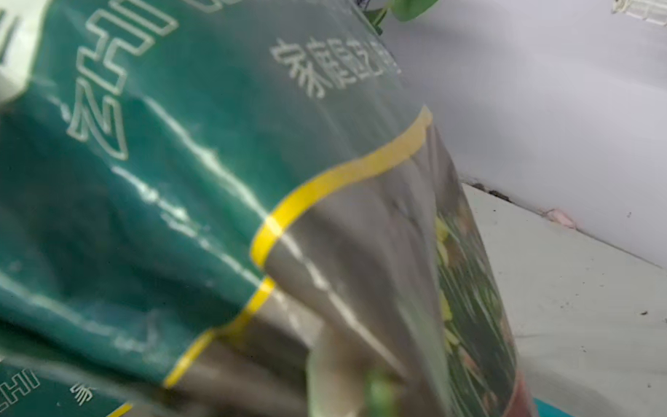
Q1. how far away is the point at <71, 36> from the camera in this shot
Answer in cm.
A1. 7.5 cm

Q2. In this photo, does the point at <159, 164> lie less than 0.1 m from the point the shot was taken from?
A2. Yes

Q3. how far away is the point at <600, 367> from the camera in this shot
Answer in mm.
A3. 453 mm

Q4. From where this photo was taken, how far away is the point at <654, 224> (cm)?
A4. 50.1 cm

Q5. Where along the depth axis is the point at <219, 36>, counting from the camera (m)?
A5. 0.080 m

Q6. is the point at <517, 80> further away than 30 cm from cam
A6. Yes

